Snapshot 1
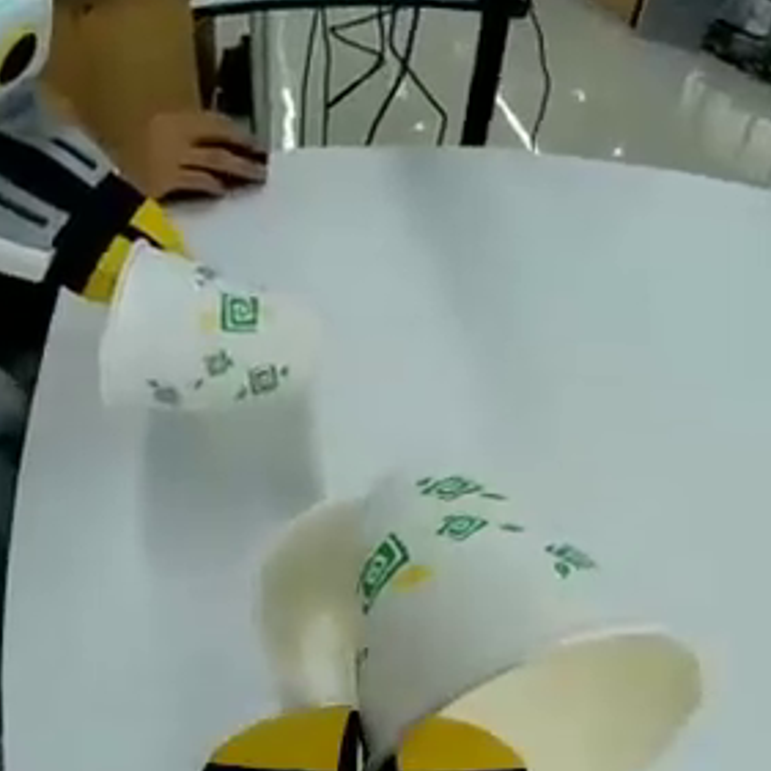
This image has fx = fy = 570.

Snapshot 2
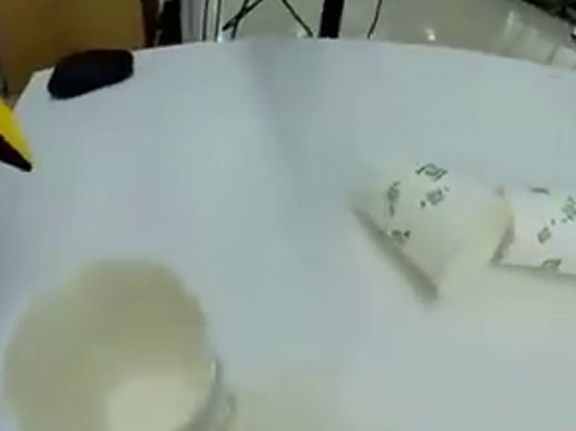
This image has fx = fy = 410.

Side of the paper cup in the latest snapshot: right.
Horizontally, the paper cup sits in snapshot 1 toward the left.
